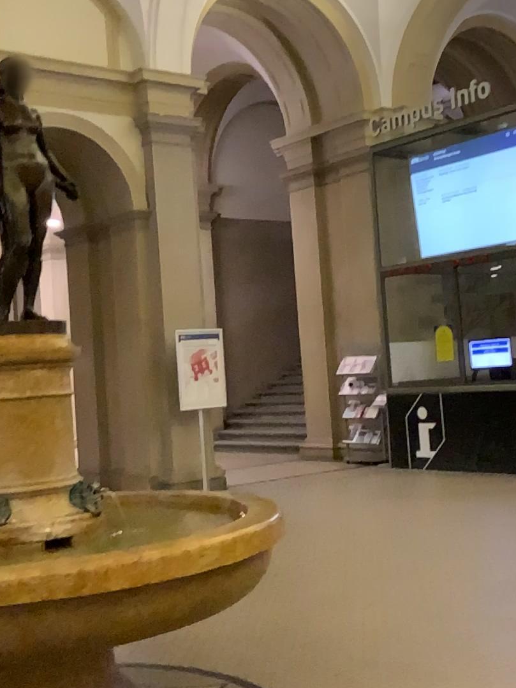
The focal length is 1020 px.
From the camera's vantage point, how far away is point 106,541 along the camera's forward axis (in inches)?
132

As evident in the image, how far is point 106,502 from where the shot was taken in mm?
4066

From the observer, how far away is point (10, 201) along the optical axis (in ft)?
12.1

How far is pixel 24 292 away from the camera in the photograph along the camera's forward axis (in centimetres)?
374

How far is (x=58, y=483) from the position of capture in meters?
3.73

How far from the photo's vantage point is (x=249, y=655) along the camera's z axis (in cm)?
454

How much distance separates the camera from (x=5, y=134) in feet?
12.1

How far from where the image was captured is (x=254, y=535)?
3.44 m
